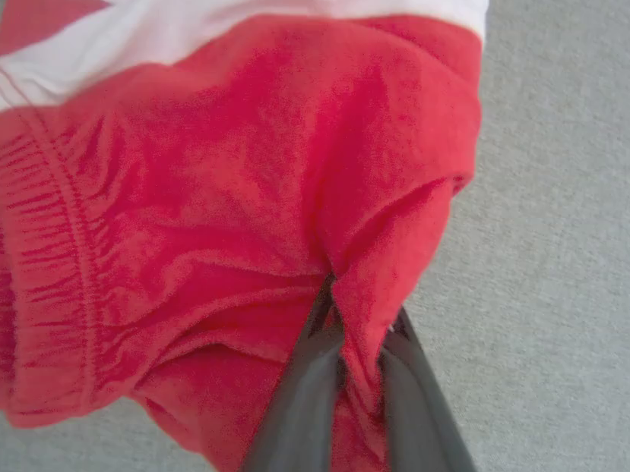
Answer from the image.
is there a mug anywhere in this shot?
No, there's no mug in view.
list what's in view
red and white garment, gripper fingers, grey surface
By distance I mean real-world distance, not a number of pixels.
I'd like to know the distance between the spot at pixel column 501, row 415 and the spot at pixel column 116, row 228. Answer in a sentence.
Taking depth into account, the spot at pixel column 501, row 415 and the spot at pixel column 116, row 228 are 16.9 centimeters apart.
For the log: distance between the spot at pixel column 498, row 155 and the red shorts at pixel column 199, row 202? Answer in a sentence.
The Euclidean distance from the spot at pixel column 498, row 155 to the red shorts at pixel column 199, row 202 measures 12.1 centimeters.
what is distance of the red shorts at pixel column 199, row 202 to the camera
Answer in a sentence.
The red shorts at pixel column 199, row 202 have a depth from the camera of 12.0 centimeters.
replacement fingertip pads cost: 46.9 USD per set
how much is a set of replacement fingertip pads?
46.9 USD
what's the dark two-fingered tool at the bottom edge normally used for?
gripping and picking things up
